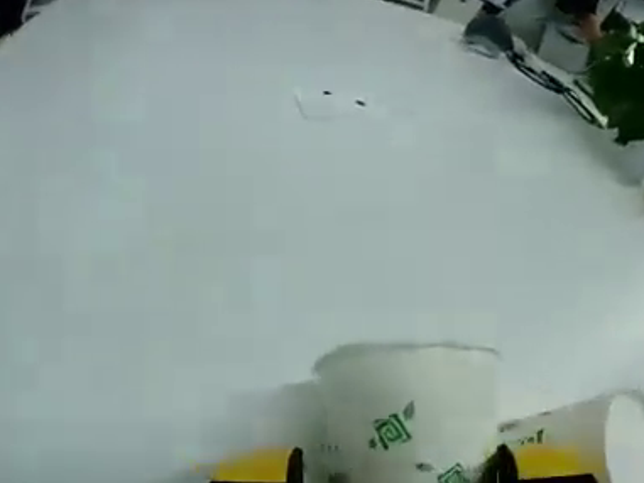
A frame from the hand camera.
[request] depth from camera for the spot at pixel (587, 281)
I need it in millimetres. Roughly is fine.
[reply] Roughly 269 mm.
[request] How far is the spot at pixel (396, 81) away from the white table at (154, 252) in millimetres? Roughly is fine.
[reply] Around 363 mm, point to point.
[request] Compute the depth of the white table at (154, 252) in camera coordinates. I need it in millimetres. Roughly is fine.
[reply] Close to 196 mm.
